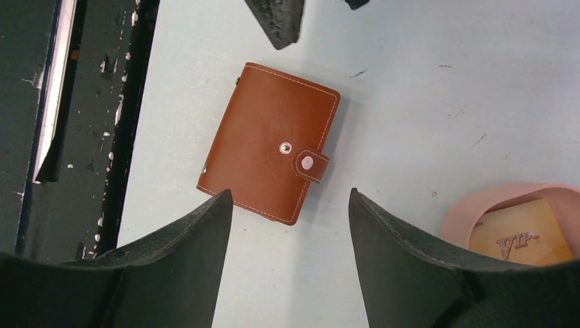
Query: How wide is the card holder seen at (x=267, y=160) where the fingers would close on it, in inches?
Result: about 3.3 inches
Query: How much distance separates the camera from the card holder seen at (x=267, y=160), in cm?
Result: about 21.5 centimeters
